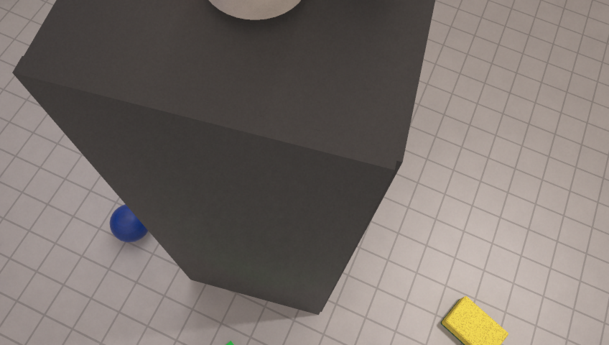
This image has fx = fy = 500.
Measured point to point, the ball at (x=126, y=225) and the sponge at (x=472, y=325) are 595 millimetres apart.
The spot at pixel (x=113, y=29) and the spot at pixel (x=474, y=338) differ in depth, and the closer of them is the spot at pixel (x=113, y=29).
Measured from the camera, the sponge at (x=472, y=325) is 829 millimetres away.
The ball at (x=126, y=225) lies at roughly 839 millimetres from the camera.
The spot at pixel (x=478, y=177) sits 970 millimetres from the camera.
